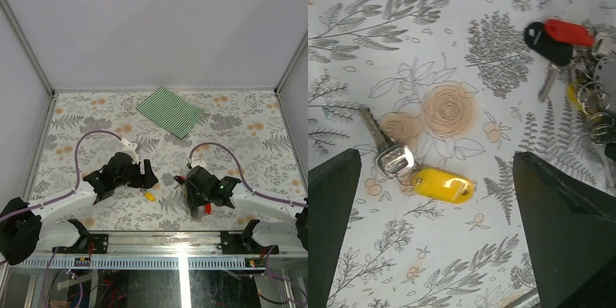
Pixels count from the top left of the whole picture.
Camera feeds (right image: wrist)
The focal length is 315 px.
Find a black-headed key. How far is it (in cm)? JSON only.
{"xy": [545, 50], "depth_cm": 24.8}
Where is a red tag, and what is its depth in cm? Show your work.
Location: (570, 32)
Edge pixels: (567, 43), (571, 23)
Size in the image = sqrt((571 - 567)^2 + (43 - 23)^2) = 20 px
Actual size: about 1.7 cm
Depth = focal length * actual size / size in the image = 315 * 1.7 / 20 = 26.8 cm
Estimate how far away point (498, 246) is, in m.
0.259
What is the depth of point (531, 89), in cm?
25.2
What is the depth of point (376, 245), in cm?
21.9
